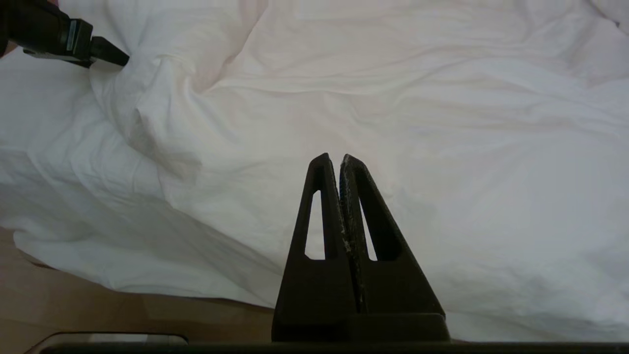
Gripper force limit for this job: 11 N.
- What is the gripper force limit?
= 11 N
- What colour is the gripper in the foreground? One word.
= Black
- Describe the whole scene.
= A large, wrinkled white cloth fills most of the view, with a brownish surface showing below its edge. A dark two-fingered gripper points into the scene from the bottom, and another dark gripper tip touches the cloth at the upper left.
- Give the depth of the surface at (568, 258) relative to the camera. Measure in centimeters. Round it. Digits only.
= 34
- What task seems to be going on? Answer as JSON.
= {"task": "handling or spreading out bedding"}
